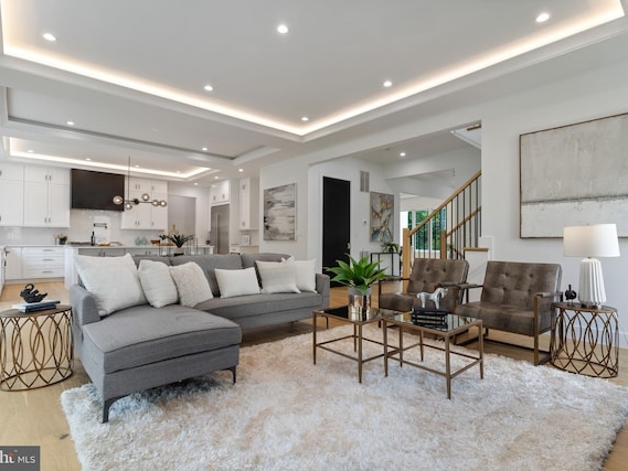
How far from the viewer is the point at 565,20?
3008mm

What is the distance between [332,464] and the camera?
161 cm

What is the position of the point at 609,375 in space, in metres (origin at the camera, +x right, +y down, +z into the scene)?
(2.28, 1.08, 2.68)

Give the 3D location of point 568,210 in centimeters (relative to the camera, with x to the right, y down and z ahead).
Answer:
(265, -26, 361)

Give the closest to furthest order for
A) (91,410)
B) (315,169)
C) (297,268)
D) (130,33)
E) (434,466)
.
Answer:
(434,466) → (91,410) → (130,33) → (297,268) → (315,169)

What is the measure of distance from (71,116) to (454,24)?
5.26 meters

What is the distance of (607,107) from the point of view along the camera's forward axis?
340 centimetres

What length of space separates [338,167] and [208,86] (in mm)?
3826

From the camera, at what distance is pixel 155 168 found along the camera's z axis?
892 cm

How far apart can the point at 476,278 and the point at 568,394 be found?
83.3 inches

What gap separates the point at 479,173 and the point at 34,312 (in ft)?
17.2

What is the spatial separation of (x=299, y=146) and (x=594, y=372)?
201 inches

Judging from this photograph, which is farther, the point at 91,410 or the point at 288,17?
the point at 288,17

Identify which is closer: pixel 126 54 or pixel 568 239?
pixel 568 239

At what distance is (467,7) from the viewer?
2.84m

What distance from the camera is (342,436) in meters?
1.84

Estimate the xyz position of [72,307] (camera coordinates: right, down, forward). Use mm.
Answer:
(-1936, 575, 2813)

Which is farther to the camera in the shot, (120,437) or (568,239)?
(568,239)

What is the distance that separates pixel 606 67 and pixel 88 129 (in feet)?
23.1

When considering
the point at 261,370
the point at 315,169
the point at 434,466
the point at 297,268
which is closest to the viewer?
the point at 434,466

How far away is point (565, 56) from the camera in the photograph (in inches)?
127

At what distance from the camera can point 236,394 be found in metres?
2.33

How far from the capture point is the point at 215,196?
1040 cm
